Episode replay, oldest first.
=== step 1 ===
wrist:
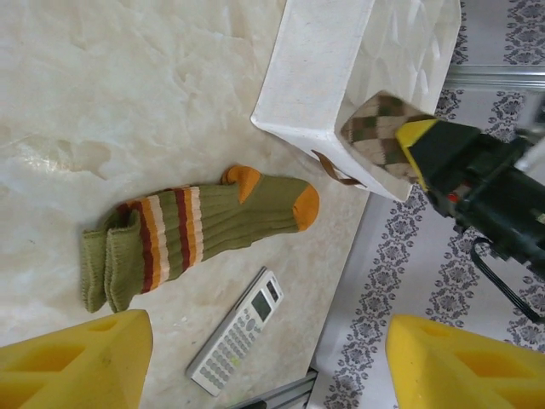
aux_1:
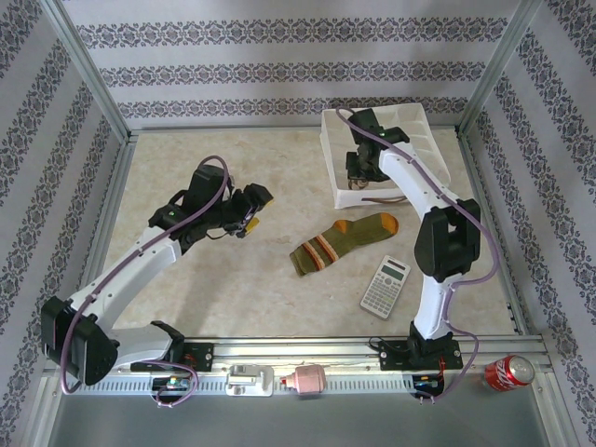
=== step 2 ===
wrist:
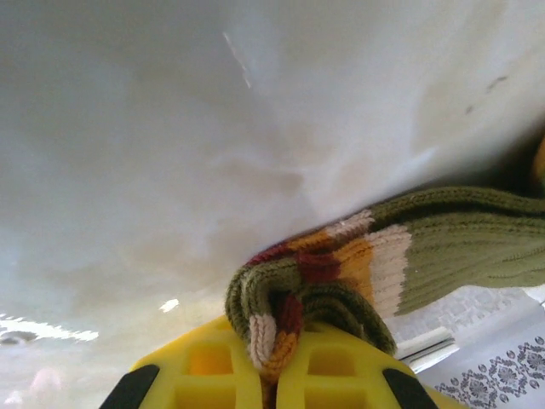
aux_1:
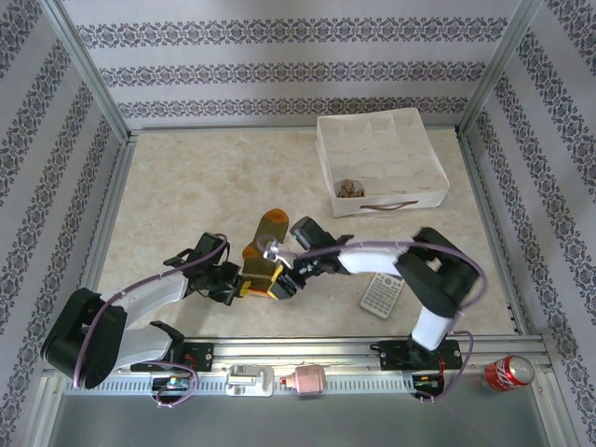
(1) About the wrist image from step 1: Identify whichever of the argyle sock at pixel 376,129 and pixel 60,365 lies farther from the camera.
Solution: The argyle sock at pixel 376,129 lies farther out.
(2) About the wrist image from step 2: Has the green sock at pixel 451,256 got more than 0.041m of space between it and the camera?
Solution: yes
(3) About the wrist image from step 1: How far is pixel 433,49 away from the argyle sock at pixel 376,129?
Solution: Around 0.320m.
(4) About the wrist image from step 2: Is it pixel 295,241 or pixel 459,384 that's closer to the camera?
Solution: Looks like pixel 295,241.
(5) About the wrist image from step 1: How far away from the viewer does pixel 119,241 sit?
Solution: About 0.261m from the camera.
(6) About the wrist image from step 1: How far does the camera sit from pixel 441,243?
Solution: That's 0.693m.
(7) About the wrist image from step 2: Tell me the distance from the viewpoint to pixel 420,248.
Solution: I'd say 0.084m.
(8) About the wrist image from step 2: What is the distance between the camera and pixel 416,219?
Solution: About 0.078m.
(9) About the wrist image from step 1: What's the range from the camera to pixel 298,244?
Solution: Roughly 0.541m.
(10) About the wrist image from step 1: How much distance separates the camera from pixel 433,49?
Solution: Depth: 0.541m.
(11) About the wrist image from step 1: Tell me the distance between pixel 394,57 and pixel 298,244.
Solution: 0.301m
